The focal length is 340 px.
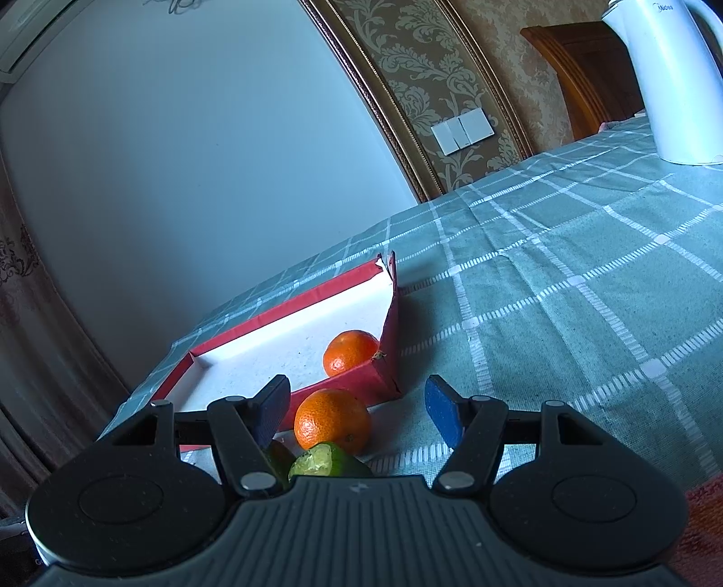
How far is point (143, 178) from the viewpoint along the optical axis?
856 millimetres

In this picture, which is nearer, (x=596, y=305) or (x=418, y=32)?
(x=596, y=305)

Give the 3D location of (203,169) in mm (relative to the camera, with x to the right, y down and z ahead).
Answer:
(-456, -393, 871)

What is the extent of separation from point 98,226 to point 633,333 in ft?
4.259

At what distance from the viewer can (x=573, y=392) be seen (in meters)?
0.142

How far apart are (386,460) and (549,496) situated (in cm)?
13.5

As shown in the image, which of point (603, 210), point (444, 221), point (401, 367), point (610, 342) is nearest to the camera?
point (610, 342)

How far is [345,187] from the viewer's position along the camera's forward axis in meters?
0.923

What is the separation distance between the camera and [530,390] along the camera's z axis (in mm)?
158

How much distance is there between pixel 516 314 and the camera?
222 mm

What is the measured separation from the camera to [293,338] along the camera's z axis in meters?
0.384

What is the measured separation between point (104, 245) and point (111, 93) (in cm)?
53.8

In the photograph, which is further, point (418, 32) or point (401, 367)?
point (418, 32)

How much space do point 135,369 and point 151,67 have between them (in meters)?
1.062

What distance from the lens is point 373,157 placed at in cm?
90.0

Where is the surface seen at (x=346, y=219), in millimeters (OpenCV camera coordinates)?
(-32, -239, 954)

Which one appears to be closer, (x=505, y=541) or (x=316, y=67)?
(x=505, y=541)

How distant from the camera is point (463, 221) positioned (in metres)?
0.452

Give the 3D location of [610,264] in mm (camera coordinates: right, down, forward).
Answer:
(192, -29, 203)

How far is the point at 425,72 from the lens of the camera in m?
0.766

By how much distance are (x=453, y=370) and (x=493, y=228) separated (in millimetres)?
238

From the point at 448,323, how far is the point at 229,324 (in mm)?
481

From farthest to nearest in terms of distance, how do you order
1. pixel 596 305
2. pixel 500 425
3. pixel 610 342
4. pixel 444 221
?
1. pixel 444 221
2. pixel 596 305
3. pixel 610 342
4. pixel 500 425
